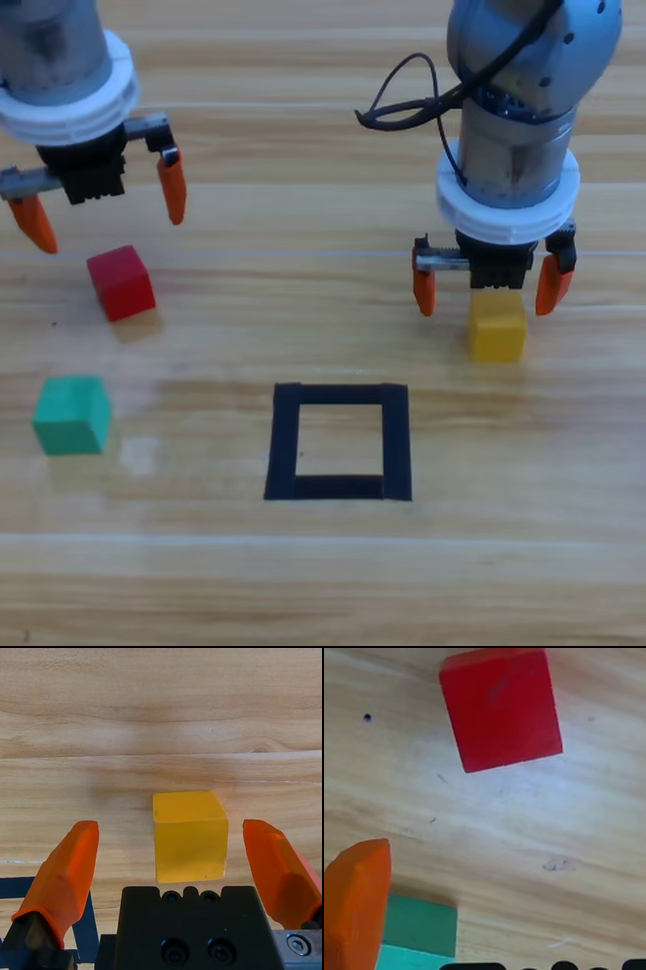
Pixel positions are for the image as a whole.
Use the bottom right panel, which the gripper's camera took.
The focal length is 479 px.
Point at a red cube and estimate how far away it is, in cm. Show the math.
Location: (500, 706)
Edge pixels: (450, 717), (553, 693)
Span in the image = √((553 - 450)² + (717 - 693)²) = 106 px
Physical span ≈ 3.9 cm
Depth = focal length · physical span / span in the image = 479 · 3.9 / 106 = 17.6 cm
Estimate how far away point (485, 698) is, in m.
0.176
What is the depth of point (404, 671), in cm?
20.7
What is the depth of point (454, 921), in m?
0.255
